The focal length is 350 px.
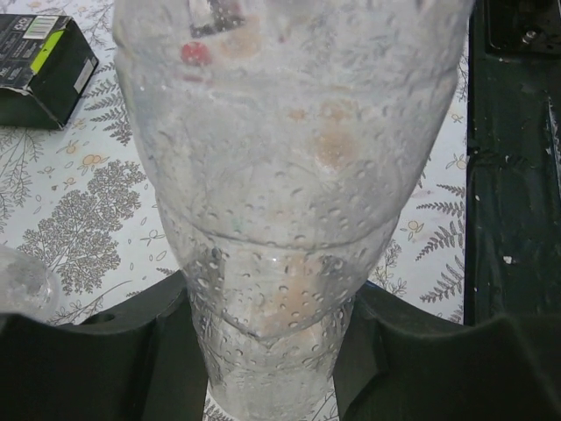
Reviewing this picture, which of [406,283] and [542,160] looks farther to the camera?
[542,160]

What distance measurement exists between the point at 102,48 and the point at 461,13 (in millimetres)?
426

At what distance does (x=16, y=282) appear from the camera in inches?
10.28

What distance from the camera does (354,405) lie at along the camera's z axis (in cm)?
9.0

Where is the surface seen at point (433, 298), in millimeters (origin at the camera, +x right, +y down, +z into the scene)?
(110, 59, 236)

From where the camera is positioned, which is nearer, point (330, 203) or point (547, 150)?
point (330, 203)

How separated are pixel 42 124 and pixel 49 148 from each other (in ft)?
0.083

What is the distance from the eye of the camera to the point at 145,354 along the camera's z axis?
68 mm

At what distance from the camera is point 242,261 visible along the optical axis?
6.9 cm

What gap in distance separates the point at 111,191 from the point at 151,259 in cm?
7.6

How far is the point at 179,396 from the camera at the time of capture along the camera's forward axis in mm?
90

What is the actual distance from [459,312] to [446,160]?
12.6 cm

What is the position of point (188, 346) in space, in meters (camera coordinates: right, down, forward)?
(-0.023, 0.036, 0.094)

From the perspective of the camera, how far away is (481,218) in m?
0.265

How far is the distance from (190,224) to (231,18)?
3.8cm

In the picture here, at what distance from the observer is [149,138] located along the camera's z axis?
6.0 centimetres

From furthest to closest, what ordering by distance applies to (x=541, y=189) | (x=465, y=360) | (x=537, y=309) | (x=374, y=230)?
(x=541, y=189) > (x=537, y=309) > (x=374, y=230) > (x=465, y=360)

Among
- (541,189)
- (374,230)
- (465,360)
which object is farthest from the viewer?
(541,189)

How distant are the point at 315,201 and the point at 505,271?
0.248 m

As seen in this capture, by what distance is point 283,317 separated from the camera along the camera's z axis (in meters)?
0.077

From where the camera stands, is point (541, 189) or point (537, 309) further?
point (541, 189)

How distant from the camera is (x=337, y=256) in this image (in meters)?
0.070

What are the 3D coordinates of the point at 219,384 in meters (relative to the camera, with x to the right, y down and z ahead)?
(-0.017, 0.055, 0.110)
